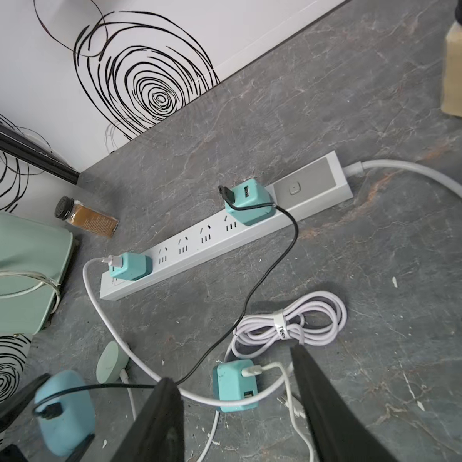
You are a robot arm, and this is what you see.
The power strip is located 0.247 m from the end effector's fingertips.
The approach depth from the fingertips to the teal charger at column 249, row 193 is about 0.216 m.
Laterally, the teal charger at column 249, row 193 lies away from the gripper tips by 0.009 m right.
